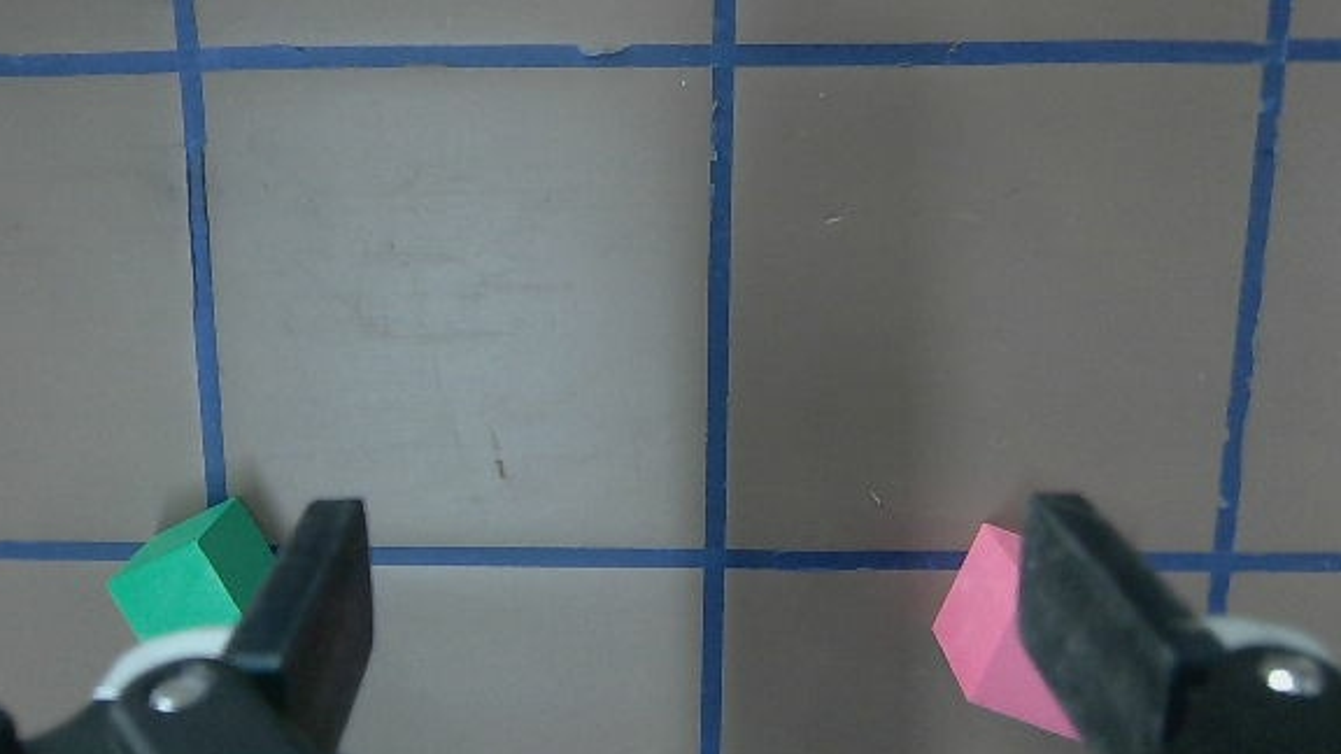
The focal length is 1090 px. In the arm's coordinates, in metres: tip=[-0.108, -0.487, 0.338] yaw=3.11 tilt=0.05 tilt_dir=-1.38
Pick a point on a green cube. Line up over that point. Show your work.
Green cube: at (201, 573)
Spot straight below the gripper: (667, 226)
Offset right in the image ≈ -0.206 m
Offset up in the image ≈ -0.145 m
Image right, in the arm's axes = (cos(yaw), sin(yaw)) = (cos(3.11), sin(3.11)) = (-1.000, 0.032)
Image up, in the arm's axes = (-sin(yaw), cos(yaw)) = (-0.032, -1.000)
Move = offset right × image right + offset up × image up = -0.206 × (-1.000, 0.032) + (-0.145) × (-0.032, -1.000) = (0.211, 0.138) m
Target = tip + move = (-0.108, -0.487) + (0.211, 0.138) = (0.103, -0.349) m
Distance to move = √(0.211² + 0.138²) = 0.252 m
Lined up before the move (within 0.02 m)? 0.252 ≥ 0.02, so no
